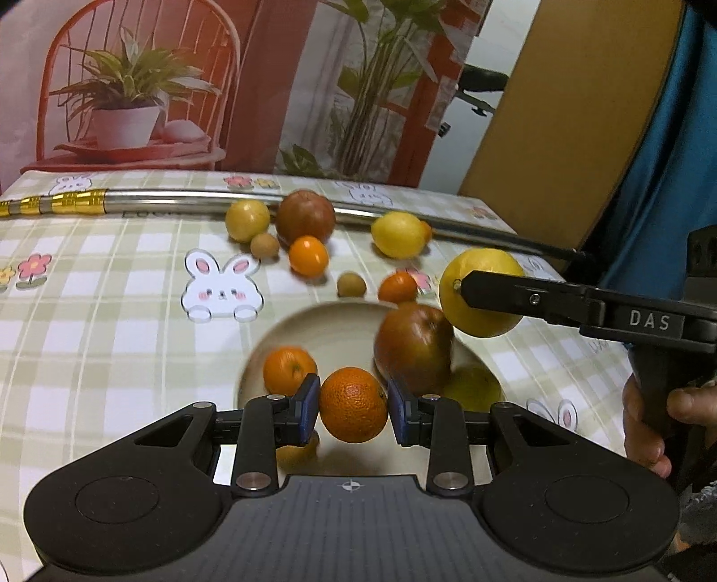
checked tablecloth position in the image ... (112, 291)
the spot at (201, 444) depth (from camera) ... 73 millimeters
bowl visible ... yes
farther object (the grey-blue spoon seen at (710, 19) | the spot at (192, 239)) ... grey-blue spoon not visible
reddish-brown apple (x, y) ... (414, 347)
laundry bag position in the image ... no laundry bag in view
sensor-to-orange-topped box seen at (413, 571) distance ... not found
